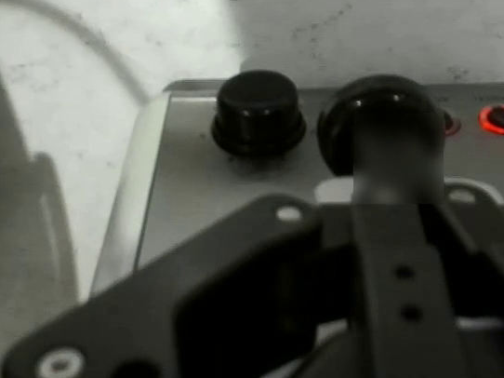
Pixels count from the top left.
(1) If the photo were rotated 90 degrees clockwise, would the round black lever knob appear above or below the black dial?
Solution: below
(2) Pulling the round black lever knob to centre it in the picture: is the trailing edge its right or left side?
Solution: right
